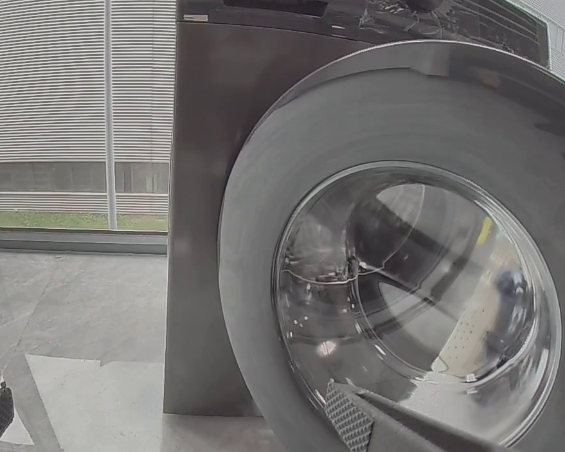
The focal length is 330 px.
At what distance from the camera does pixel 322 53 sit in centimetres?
38.4

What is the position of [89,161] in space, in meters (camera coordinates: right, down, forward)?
(-0.668, -0.237, 1.031)

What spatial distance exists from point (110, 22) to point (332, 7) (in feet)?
2.867

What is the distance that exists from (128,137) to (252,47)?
33.46 inches

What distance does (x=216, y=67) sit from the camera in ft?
1.178

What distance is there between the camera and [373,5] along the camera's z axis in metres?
0.369

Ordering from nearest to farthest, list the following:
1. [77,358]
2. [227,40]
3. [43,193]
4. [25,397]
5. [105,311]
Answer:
[227,40]
[25,397]
[77,358]
[105,311]
[43,193]

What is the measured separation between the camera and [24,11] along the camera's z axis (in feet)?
2.435

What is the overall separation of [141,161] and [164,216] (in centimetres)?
23.5

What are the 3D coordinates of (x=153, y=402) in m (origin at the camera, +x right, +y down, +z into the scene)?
(-0.258, 0.394, 0.642)

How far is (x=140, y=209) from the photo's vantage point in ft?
3.835

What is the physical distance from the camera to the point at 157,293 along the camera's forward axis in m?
0.991

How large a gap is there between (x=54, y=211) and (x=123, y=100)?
515mm

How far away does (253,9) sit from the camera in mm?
341

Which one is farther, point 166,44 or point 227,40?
point 166,44

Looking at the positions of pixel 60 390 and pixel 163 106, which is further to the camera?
pixel 163 106

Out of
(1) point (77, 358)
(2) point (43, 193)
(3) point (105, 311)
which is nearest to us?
(1) point (77, 358)

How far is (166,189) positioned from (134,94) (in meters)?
0.364

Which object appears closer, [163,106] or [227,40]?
[227,40]

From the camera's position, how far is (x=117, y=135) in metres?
1.029

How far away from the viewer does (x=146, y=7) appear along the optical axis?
885 millimetres

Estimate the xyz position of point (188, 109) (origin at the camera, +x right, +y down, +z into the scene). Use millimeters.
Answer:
(-105, -138, 371)

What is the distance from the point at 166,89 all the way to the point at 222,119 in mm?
768
